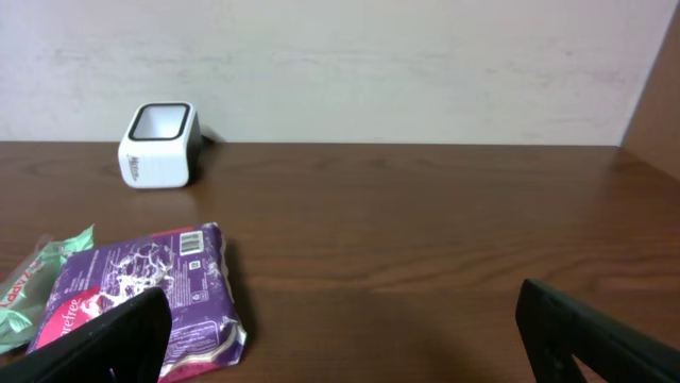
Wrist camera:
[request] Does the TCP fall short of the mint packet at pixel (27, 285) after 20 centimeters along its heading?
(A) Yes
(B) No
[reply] (B)
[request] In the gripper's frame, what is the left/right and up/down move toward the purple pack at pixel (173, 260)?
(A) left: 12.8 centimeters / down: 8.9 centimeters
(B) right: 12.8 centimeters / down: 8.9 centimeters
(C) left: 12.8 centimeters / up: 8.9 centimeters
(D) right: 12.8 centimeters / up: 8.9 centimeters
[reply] (A)
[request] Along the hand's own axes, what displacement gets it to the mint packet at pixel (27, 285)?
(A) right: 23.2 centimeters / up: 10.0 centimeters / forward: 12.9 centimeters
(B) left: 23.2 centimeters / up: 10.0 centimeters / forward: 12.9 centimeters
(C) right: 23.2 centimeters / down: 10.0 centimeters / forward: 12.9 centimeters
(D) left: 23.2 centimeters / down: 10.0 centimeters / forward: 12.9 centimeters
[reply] (D)
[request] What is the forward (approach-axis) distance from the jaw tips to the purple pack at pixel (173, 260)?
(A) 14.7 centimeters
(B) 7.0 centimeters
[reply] (A)
